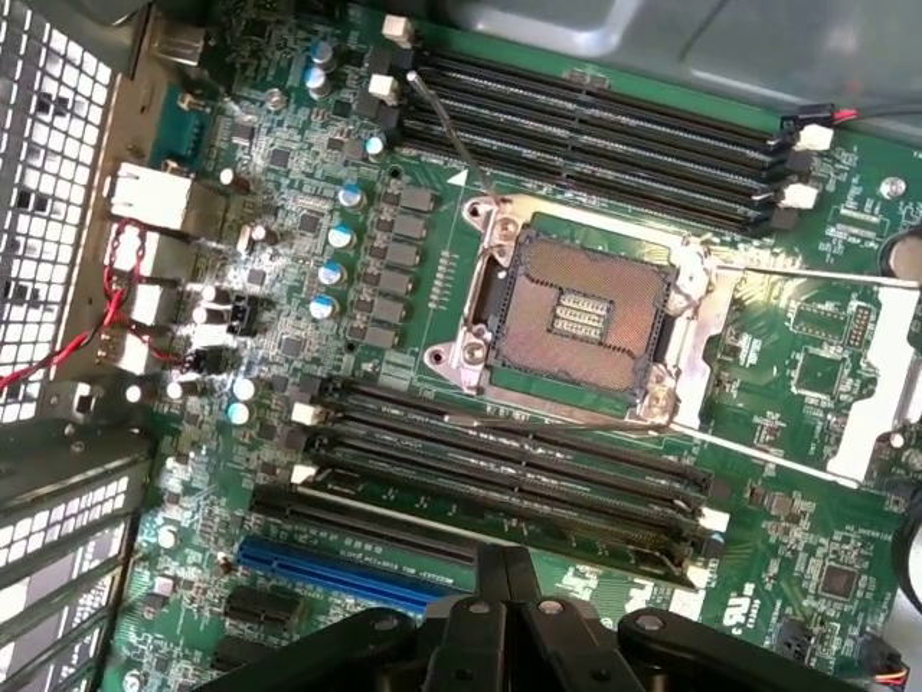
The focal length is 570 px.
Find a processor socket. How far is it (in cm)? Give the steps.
Position in the image: (585, 310)
Edge pixels: (505, 297), (659, 334)
Span in pixels = √((659 - 505)² + (334 - 297)²) = 158 px
True span ≈ 5.8 cm
Distance = focal length · true span / span in pixels = 570 · 5.8 / 158 = 20.9 cm
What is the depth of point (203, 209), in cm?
19.6
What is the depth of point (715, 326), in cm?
19.8
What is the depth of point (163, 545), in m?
0.215
